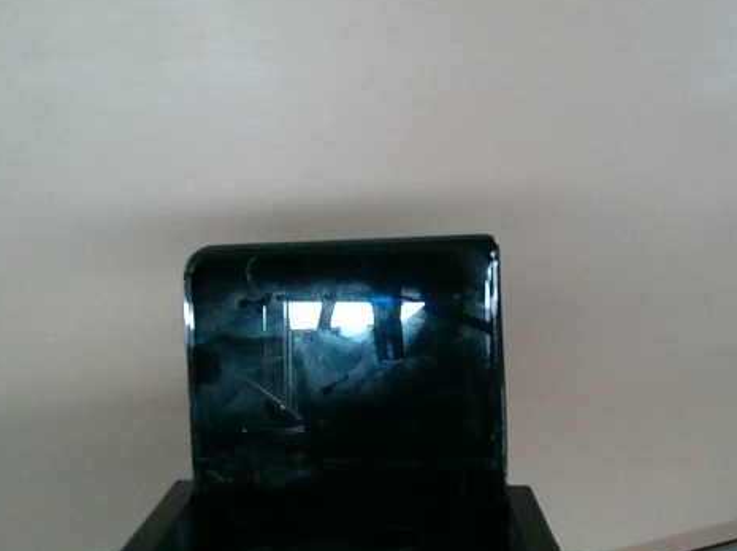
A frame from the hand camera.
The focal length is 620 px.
Q1. Looking at this photo, would you say the long slim black slab phone near (346, 425) is nearer to the camera than the point at (13, 520)?
A1. Yes.

Q2. Which is nearest the camera out of the point at (91, 87) and the point at (542, 502)?
A2. The point at (91, 87).

Q3. Which object, the point at (664, 311) or the point at (227, 349), has more distance to the camera?
A3. The point at (664, 311).

Q4. The point at (571, 505) is how far from the long slim black slab phone near (346, 425) (centimetres)? Roughly is fine. Don't use digits.
A4. Thirty-two centimetres.

Q5. How distant is the point at (13, 520) from the point at (542, 502) (centimetres)? Roughly is fine. Don't use digits.
A5. Thirty-one centimetres.

Q6. 20 centimetres — is the point at (571, 505) closer than that to the camera?
A6. No.

Q7. Tell me the distance between the point at (664, 311) and the point at (702, 216). (Unit: centimetres) Roughly is fine. Don't use digits.
A7. Six centimetres.

